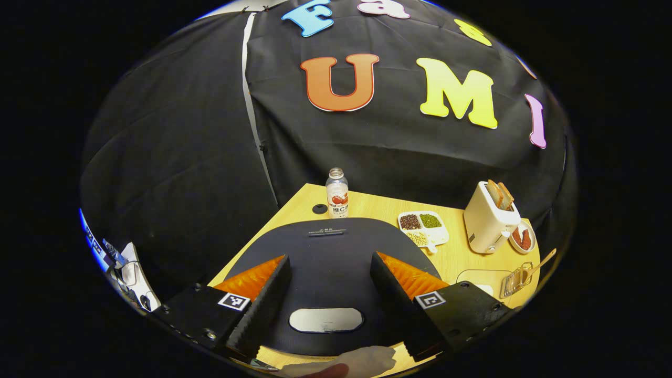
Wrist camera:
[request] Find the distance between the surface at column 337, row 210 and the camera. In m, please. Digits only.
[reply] 0.454
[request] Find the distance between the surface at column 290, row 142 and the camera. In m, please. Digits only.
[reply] 0.704
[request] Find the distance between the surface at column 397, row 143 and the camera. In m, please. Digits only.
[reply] 0.525
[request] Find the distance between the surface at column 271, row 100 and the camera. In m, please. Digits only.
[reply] 0.594
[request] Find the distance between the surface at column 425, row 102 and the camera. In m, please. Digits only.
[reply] 0.427
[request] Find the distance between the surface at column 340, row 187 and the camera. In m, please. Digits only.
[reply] 0.408
